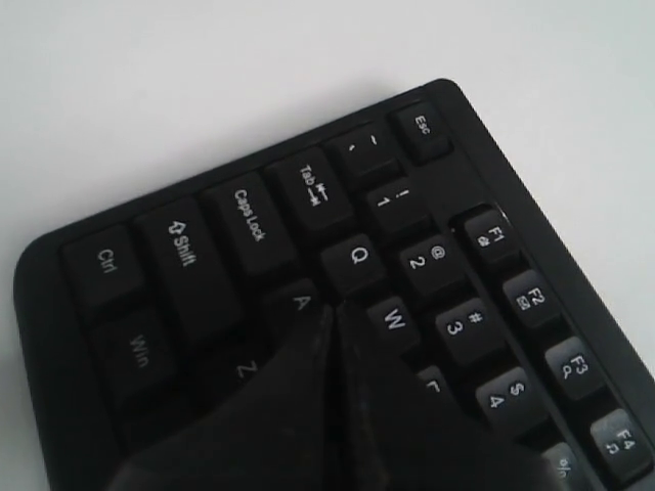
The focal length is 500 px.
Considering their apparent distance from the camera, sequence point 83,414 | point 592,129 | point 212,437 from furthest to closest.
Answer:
point 592,129 → point 83,414 → point 212,437

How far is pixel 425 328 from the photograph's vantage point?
0.421 feet

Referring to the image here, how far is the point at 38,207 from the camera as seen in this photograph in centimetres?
15.2

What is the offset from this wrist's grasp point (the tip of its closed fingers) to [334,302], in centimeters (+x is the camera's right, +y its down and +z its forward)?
(0.0, -1.4, 0.9)

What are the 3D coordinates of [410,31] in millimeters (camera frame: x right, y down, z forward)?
(31, -72, 188)

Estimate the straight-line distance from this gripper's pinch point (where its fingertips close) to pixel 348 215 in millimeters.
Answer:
41

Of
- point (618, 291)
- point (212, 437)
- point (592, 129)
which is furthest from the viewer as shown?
point (592, 129)

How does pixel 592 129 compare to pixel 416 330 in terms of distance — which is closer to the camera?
pixel 416 330

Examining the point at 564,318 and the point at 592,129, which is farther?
the point at 592,129

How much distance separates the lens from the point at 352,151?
14.5 centimetres

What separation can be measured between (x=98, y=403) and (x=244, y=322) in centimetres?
3.8

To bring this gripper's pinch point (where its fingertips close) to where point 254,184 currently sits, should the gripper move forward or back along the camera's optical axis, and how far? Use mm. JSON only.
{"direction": "forward", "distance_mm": 19}

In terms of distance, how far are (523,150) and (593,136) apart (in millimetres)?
27

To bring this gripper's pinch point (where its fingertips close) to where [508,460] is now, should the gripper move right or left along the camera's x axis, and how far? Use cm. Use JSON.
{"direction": "right", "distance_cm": 1.8}

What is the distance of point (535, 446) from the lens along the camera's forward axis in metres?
0.119

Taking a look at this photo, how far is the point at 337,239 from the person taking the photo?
0.135 meters

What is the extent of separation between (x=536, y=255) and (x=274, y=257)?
0.233 feet

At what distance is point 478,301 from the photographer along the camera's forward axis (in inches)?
5.13

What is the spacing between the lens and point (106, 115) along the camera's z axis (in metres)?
0.165

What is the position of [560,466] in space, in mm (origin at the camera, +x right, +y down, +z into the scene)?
(54, 56, 118)

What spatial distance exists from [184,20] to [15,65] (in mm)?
57

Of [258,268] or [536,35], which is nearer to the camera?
[258,268]

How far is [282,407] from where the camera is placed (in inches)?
2.78

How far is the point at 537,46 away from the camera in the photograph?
191 millimetres

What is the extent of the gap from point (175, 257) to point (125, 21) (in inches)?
3.86

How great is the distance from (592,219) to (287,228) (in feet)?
0.336

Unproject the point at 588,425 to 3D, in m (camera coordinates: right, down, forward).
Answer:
(0.062, 0.048, 0.121)
